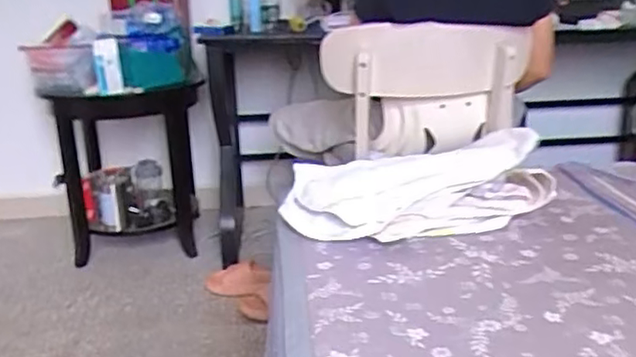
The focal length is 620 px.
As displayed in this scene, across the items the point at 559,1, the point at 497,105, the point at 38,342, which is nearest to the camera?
the point at 497,105

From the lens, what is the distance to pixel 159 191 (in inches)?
83.63

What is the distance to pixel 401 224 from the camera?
0.959 m

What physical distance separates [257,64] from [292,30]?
360mm

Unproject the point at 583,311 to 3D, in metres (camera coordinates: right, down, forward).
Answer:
(0.330, 0.166, 0.765)

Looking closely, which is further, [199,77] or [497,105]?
[199,77]

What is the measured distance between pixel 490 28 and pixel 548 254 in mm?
540

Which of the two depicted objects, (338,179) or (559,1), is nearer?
(338,179)

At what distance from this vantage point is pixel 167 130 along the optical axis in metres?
1.984

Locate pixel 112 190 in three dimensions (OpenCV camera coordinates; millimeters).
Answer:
(-647, 38, 1950)

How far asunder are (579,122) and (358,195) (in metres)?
1.770

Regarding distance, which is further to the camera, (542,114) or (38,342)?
(542,114)

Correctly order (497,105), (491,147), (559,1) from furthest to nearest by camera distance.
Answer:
(559,1)
(497,105)
(491,147)

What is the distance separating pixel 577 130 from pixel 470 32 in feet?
4.711

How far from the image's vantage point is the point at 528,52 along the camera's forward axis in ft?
4.375

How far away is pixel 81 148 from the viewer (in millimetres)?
2016

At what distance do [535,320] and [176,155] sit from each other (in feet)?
5.202

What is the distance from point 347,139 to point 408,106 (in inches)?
11.79

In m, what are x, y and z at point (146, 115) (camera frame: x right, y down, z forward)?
(-0.520, -0.192, 1.879)

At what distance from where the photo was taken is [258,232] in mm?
2370

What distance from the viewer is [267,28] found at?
6.183ft

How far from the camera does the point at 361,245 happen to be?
0.951 meters

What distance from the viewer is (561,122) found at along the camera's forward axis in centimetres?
246.4
